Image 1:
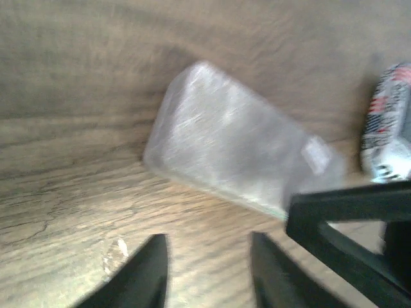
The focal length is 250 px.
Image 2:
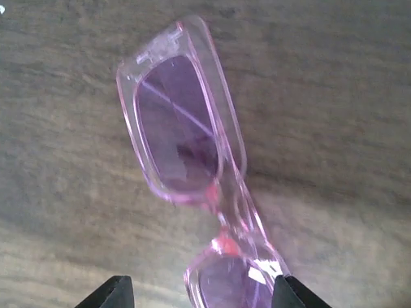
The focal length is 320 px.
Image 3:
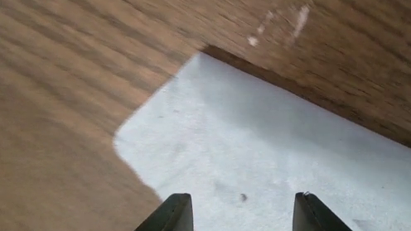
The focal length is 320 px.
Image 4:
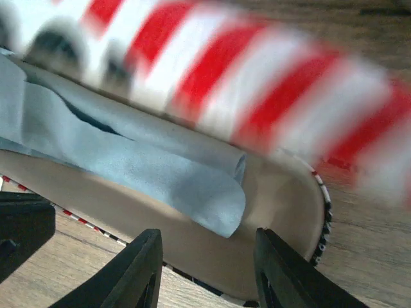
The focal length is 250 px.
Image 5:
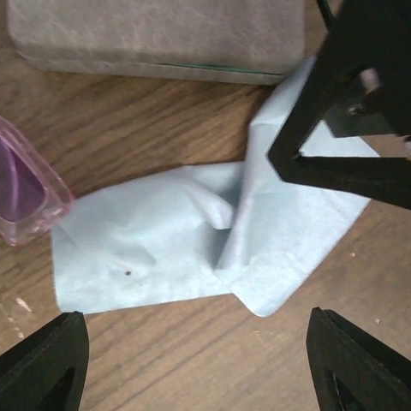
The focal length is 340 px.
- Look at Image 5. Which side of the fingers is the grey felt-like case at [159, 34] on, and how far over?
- Left by 0.021 m.
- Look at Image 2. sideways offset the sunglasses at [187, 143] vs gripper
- Left by 0.007 m.
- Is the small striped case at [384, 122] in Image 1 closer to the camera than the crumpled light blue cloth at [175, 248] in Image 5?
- No.
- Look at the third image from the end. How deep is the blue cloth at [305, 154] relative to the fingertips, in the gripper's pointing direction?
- 0.032 m.
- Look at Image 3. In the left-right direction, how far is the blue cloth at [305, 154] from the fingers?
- Right by 0.024 m.
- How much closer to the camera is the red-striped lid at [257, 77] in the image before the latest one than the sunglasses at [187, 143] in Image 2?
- 0.043 m.
